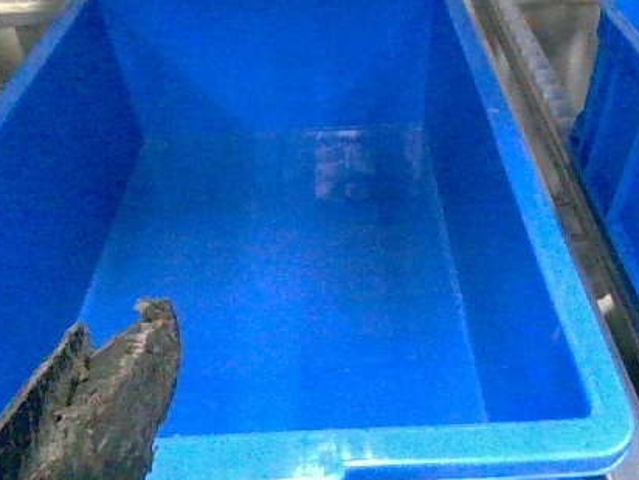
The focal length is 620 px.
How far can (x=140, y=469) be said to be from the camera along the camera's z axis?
0.095 m

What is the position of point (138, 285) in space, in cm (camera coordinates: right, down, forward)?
(-15.5, 3.8, 55.3)

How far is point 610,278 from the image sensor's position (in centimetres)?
51.0

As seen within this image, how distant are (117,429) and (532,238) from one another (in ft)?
0.923

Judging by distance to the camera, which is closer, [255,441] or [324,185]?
[255,441]

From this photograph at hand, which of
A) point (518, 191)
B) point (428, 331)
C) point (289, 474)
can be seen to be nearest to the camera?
point (289, 474)

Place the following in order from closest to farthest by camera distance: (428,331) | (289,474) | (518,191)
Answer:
(289,474)
(518,191)
(428,331)

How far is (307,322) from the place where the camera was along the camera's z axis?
1.666 feet

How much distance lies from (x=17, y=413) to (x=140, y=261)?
519 mm

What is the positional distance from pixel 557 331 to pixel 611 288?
0.253 meters

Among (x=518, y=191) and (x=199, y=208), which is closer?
(x=518, y=191)

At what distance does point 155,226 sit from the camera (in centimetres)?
61.6

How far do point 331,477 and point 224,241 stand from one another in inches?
14.87

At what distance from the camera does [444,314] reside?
498 mm

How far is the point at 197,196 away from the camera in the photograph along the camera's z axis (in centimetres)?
64.2

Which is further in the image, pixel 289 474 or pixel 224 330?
pixel 224 330

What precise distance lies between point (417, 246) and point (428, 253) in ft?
0.049

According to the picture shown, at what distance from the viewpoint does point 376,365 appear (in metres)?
0.473

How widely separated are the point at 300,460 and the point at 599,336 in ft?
0.476

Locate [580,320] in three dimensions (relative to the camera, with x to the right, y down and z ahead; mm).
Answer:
(123, 38, 283)

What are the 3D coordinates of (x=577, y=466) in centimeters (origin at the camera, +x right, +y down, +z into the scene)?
(10.0, 8.8, 23.6)

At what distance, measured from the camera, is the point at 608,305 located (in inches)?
19.76

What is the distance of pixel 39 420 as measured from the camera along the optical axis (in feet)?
0.255
